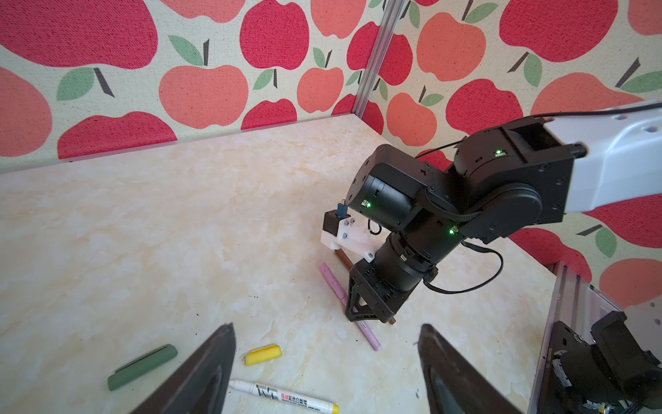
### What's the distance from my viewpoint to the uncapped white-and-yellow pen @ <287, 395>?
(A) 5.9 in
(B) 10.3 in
B

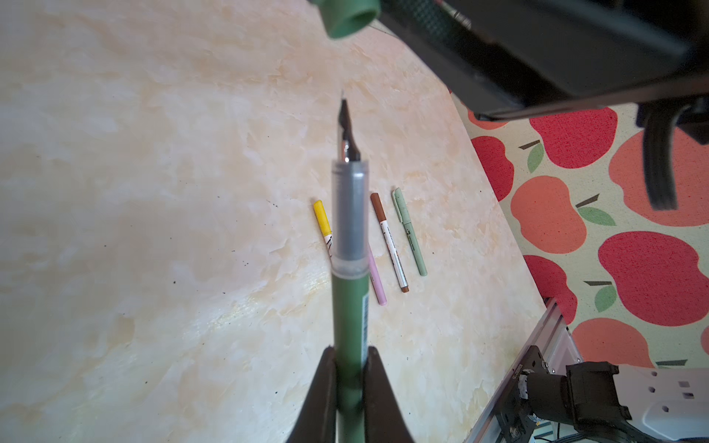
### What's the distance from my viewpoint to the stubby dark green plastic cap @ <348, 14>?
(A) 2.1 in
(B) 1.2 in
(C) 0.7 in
A

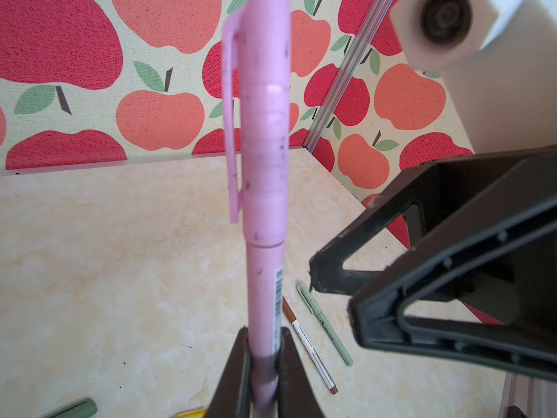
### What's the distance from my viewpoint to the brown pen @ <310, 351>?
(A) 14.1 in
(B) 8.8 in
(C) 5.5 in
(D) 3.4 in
A

